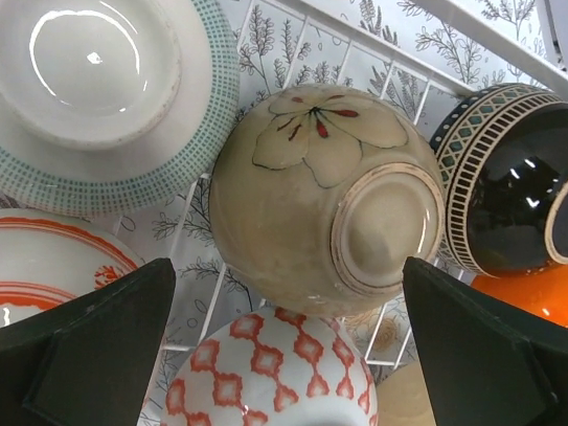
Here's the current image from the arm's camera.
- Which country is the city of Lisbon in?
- Lisbon is in Portugal.
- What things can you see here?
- Upturned bowls in various colours and patterns, a white wire rack, a plant-print surface and dark gripper fingers.
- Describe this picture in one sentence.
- Several patterned bowls sit upside down on a white wire rack above a plant-patterned surface, with a gripper reaching in from the bottom of the view.
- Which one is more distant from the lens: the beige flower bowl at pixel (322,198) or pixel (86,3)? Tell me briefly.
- It would be the beige flower bowl at pixel (322,198).
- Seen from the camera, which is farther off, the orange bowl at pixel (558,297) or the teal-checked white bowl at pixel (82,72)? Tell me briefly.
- The orange bowl is deeper.
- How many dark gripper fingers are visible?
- Two dark gripper fingers are visible.
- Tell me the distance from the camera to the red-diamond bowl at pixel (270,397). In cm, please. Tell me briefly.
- 16.9 centimetres, roughly.
